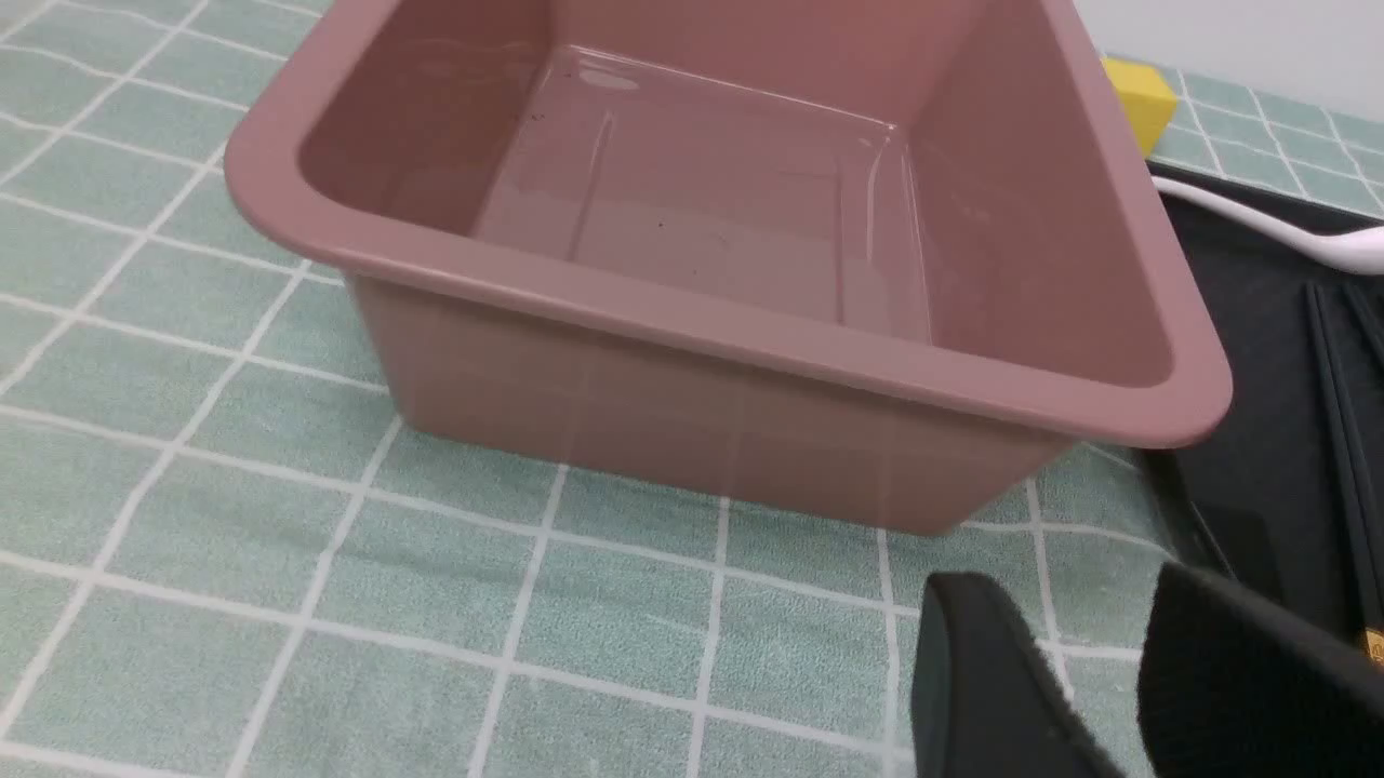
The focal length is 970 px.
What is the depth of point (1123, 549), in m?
0.326
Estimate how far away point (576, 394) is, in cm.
25.3
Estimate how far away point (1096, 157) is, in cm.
29.5
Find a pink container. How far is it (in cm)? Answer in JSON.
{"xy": [752, 244], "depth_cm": 39.3}
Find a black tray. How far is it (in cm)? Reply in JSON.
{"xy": [1276, 484], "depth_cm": 35.2}
